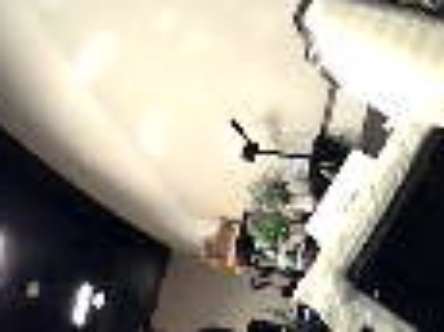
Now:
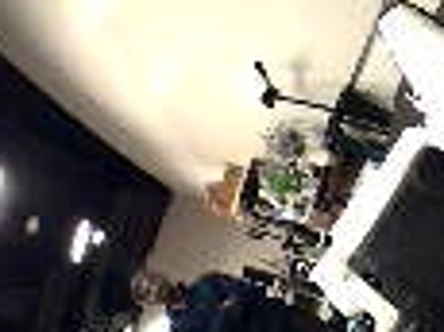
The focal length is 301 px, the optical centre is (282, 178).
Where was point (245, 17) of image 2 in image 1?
[219, 78]
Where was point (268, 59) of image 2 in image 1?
[244, 117]
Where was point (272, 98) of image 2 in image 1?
[251, 152]
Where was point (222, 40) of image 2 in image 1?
[202, 99]
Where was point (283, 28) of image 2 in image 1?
[257, 86]
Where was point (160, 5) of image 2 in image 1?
[141, 73]
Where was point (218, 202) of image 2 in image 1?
[215, 257]
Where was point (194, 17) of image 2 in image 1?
[174, 82]
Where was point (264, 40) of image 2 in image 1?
[240, 97]
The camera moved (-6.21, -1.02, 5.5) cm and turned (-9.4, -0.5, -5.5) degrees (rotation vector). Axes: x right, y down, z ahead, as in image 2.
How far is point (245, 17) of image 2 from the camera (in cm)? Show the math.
Match in image 1: (219, 78)
Lens distortion: too large to triangulate
Estimated depth ≈ 111.0 cm
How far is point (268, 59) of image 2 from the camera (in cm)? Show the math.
Match in image 1: (244, 117)
Lens distortion: too large to triangulate
Estimated depth ≈ 132.7 cm
